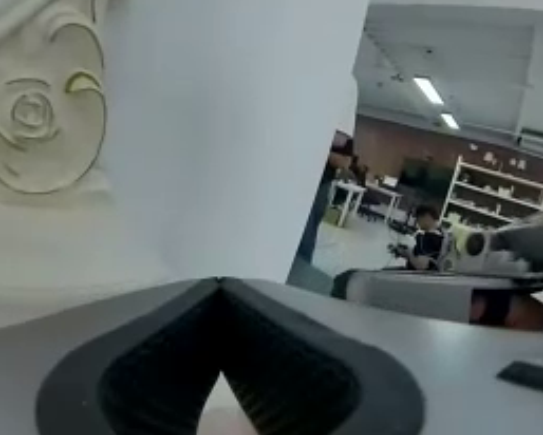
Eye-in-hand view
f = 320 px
Question: From this vantage point, how far off is point <326, 49>, in m?
Answer: 0.617 m

Question: From this vantage point, how far off is point <480, 41>, in m?
Answer: 2.795 m

Question: From this vantage point, how far off is point <489, 7>, in m?
Answer: 1.904 m

Question: From this vantage point, how far off is point <153, 279>, in m?
Answer: 0.282 m

Question: From this vantage point, how far off is point <271, 55>, in m?
Answer: 0.491 m

Question: From this vantage point, how far off is point <159, 146>, in m?
Answer: 0.402 m

Question: From the camera's point of view, is point <87, 129> more than 0.44 m away? Answer yes or no.
Answer: no

